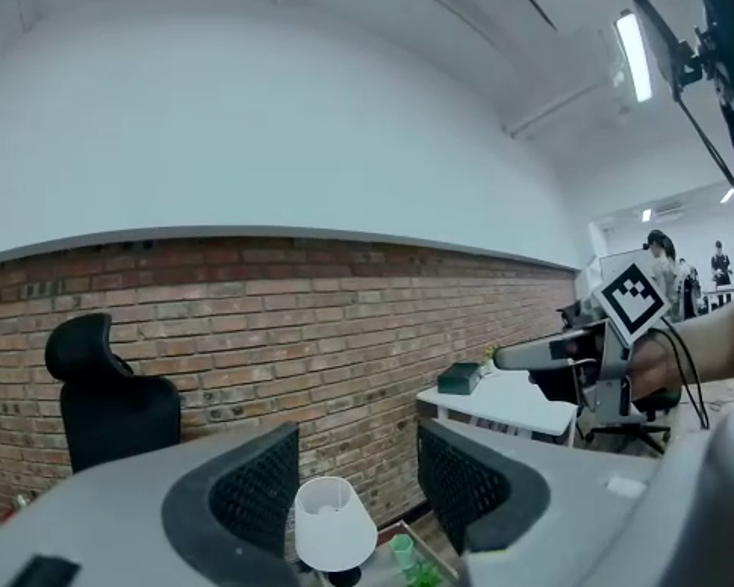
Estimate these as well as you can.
Which of the point at (192,265) and the point at (474,230) is at the front, depth-wise? -> the point at (192,265)
Which of the point at (450,469) and the point at (285,307) is at the front, depth-wise? -> the point at (450,469)
Which of the point at (436,170) and the point at (165,398) is at the front, depth-wise? -> the point at (165,398)
Depth to the point at (215,397), please. (Unit: cm) -> roughly 63.3 cm
What is the direct line distance between the point at (192,265) and the point at (285,307) (cm)? -> roughly 35.5 cm
